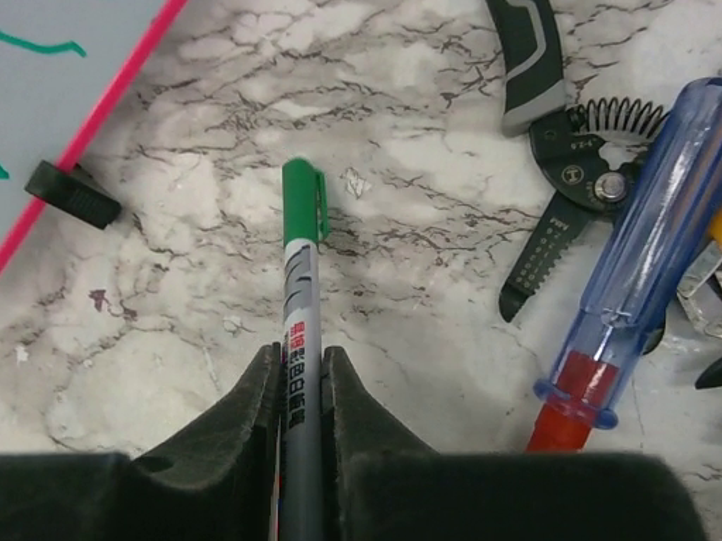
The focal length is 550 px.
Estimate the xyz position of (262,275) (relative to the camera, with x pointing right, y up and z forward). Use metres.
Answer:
(-0.036, -0.002, 0.202)

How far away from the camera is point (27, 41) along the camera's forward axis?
17.4 cm

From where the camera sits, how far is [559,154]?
174 millimetres

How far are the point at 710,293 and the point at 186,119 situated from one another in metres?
0.188

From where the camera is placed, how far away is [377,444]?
0.085 metres

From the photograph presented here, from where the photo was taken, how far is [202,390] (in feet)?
0.668

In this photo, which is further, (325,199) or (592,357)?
(325,199)

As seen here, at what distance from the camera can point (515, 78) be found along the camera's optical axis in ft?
0.582

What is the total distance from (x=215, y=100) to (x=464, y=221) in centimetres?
10.8

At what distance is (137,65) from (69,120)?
3.2 centimetres

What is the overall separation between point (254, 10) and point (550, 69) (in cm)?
11.4

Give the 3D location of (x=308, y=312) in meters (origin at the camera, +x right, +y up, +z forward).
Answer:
(-0.014, -0.011, 0.146)

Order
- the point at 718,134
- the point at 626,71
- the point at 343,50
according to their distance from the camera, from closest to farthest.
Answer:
the point at 718,134, the point at 626,71, the point at 343,50

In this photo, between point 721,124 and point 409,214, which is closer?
point 721,124

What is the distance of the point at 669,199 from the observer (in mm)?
148

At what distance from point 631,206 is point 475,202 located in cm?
4.8

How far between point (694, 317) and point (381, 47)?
0.437 feet

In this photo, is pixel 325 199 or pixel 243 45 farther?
pixel 243 45

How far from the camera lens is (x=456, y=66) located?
7.58 inches

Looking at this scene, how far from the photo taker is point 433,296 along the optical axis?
7.33 inches

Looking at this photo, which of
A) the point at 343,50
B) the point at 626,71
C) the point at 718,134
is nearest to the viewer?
the point at 718,134

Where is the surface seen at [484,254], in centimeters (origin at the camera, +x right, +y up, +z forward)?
(4.0, 0.5, 18.3)

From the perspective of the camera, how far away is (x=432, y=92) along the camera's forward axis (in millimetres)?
193
